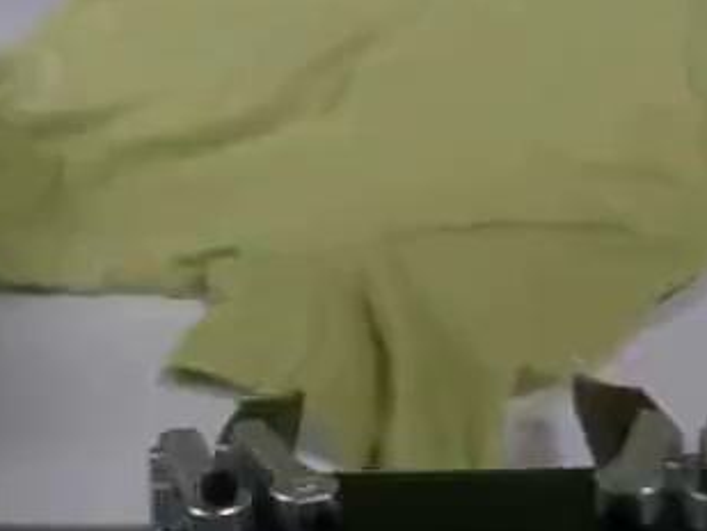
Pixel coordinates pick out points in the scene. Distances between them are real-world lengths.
straight-line distance point [536, 104] to point [310, 296]	7.0 inches.
depth of point [682, 326]	10.2 inches.
point [310, 296] camera depth	11.7 inches.
point [639, 303] depth from viewpoint	10.6 inches.
point [310, 456] distance from lens	9.7 inches.
Euclidean point [310, 456]–point [639, 303]	5.1 inches.
point [676, 220] camera distance	11.8 inches.
point [536, 104] z-depth	15.5 inches.
